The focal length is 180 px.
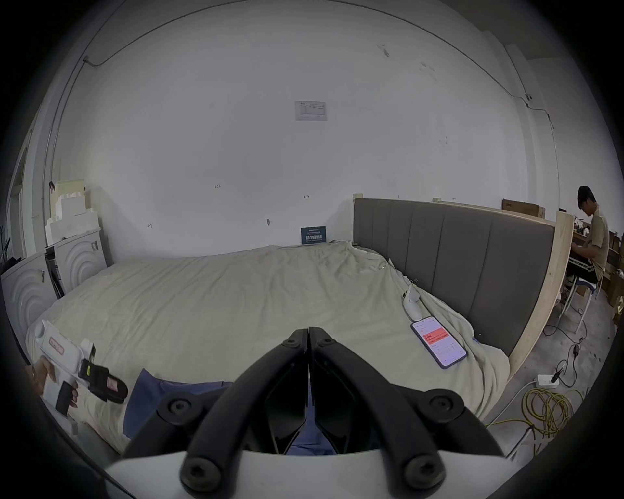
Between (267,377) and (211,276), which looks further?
(211,276)

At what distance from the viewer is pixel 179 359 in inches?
12.58

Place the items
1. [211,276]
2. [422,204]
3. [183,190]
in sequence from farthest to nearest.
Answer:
[183,190], [211,276], [422,204]

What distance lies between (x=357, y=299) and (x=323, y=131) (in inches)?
44.69

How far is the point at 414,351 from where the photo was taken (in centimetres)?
33.9

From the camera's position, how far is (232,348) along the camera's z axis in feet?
1.26

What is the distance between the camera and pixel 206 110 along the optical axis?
92.6 centimetres

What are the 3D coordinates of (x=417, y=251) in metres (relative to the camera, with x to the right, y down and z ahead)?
(0.361, 0.005, 0.570)

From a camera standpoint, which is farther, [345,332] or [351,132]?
[351,132]

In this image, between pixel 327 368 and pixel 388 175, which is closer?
pixel 327 368

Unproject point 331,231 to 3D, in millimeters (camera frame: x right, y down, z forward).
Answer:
(139, -131, 1322)

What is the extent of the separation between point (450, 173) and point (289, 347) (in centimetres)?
201.3

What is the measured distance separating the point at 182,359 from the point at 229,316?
0.20 metres

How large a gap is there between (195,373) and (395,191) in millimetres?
1556

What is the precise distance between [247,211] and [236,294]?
2.386 feet

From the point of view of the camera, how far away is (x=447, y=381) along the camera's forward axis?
237 mm

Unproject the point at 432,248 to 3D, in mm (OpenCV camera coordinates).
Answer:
(370, -6, 496)

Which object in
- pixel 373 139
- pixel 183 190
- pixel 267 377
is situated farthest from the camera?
pixel 373 139

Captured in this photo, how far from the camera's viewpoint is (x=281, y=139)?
3.590 ft

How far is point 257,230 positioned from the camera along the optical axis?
1.24 meters

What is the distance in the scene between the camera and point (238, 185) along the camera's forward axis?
113.4cm

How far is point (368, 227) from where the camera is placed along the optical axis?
0.98 meters

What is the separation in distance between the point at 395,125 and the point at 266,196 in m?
1.16
